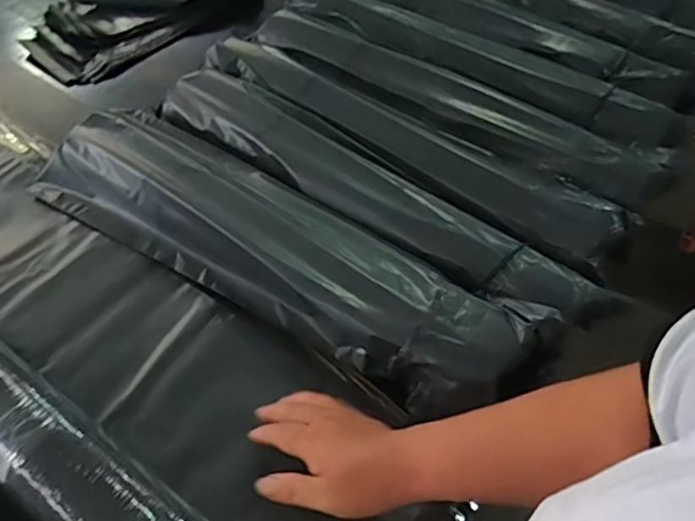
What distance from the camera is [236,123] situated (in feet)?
2.554

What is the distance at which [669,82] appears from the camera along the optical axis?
1122 mm

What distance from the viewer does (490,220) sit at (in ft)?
2.391

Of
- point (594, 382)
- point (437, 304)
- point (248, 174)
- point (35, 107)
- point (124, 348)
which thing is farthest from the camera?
point (35, 107)

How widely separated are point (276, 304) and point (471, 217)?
0.258 m

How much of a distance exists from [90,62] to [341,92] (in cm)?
46.6

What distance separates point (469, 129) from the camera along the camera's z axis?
2.840 feet

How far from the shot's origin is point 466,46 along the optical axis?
3.396 feet

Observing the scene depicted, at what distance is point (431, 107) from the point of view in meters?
0.885

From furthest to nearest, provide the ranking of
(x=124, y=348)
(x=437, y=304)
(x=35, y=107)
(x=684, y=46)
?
(x=684, y=46) > (x=35, y=107) > (x=124, y=348) > (x=437, y=304)

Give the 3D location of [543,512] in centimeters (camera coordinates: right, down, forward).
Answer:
(9.9, 12.7, 29.3)

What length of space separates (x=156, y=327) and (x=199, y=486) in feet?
0.682

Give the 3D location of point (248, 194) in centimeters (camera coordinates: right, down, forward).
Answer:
(-11.7, -7.9, 69.3)

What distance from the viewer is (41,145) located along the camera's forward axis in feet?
2.854

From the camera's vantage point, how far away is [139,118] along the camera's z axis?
31.08 inches

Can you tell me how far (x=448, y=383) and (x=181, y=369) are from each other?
286 mm

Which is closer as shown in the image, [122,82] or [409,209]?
[409,209]

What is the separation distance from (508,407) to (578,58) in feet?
2.979

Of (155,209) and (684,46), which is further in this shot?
(684,46)

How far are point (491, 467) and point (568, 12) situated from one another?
119.5 cm

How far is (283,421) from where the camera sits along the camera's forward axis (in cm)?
51.3

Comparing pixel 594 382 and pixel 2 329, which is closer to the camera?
pixel 594 382

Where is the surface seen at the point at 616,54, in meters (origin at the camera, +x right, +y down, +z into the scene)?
(0.545, -0.417, 1.179)
